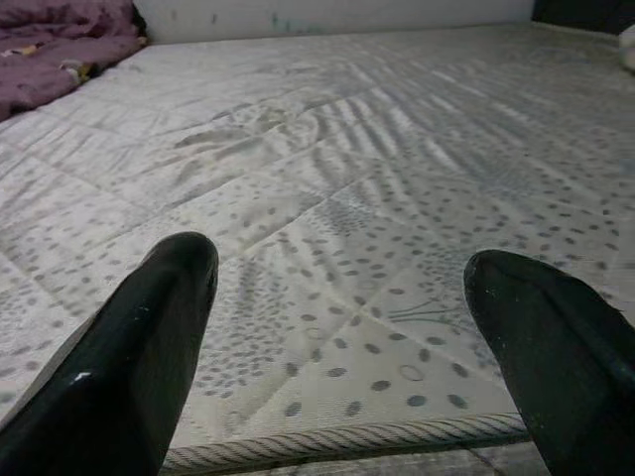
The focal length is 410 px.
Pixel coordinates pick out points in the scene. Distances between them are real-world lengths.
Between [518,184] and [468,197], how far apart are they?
55 millimetres

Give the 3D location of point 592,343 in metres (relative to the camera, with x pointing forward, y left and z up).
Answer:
(0.062, -0.042, -0.016)

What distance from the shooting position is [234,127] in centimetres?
52.3

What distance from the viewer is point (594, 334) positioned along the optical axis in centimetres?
6.2

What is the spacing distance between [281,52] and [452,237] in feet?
2.875

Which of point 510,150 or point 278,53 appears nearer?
point 510,150

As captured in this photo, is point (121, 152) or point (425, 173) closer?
point (425, 173)

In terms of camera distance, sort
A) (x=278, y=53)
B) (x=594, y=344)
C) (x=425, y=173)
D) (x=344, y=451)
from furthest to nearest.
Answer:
(x=278, y=53) > (x=425, y=173) > (x=344, y=451) > (x=594, y=344)

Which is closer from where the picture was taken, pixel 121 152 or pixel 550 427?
pixel 550 427

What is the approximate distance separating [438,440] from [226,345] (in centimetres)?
11.2

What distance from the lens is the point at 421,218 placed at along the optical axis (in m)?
0.309

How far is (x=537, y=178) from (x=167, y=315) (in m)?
0.371

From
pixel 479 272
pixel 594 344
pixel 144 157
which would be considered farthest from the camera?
pixel 144 157

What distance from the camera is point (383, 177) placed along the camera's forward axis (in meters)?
0.375

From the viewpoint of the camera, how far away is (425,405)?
179mm

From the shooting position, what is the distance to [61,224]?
33.5 centimetres

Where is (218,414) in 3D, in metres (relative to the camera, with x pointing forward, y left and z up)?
(0.181, 0.046, -0.079)

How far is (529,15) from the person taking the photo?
1.295m

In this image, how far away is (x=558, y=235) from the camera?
28.3cm

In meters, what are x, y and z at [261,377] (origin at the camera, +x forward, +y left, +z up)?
(0.196, 0.029, -0.068)

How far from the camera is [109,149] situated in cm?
48.0

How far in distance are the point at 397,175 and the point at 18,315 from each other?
0.307 metres

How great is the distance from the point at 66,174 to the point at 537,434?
476mm
